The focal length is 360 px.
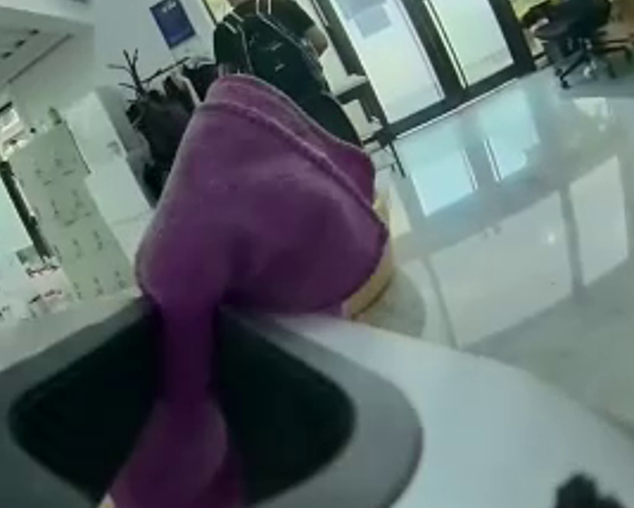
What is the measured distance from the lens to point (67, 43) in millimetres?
2491

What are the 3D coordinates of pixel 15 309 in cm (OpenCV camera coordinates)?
(-356.0, 99.0, 359.7)

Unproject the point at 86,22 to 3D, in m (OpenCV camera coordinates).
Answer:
(-2.059, -2.072, 2.353)

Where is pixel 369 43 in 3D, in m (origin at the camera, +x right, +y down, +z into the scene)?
(0.591, -1.863, 3.045)

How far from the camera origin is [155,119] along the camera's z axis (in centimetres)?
221.2

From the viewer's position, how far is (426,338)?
36.3cm

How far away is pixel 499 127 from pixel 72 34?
3907mm

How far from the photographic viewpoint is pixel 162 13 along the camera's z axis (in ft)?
8.152

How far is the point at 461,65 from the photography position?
3.167 m

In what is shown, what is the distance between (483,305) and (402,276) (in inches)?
4.27

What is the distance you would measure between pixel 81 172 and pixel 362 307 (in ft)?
10.503

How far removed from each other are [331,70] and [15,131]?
3775 millimetres

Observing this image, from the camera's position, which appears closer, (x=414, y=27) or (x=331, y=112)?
(x=331, y=112)

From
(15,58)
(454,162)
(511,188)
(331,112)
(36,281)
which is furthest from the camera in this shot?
(36,281)

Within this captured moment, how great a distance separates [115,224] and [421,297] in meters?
3.120

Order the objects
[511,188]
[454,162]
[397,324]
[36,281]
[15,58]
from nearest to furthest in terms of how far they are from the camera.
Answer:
[397,324], [511,188], [454,162], [15,58], [36,281]

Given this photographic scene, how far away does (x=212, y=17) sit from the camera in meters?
2.689

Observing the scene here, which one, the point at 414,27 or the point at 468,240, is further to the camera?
the point at 414,27

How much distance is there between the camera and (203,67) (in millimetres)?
2560

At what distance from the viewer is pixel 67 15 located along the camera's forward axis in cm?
208.1

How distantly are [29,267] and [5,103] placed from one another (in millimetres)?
2176

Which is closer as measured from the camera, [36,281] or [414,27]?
[414,27]

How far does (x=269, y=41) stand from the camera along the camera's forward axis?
135.8 cm
